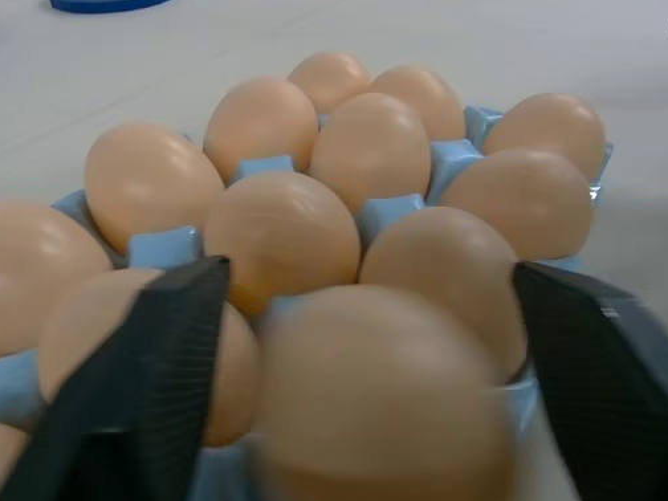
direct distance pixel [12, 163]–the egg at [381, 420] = 256 mm.
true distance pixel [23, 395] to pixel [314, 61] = 173 mm.
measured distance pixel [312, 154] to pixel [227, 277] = 98 mm.
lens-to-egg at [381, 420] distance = 83 mm.
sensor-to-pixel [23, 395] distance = 119 mm.
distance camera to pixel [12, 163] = 261 mm.
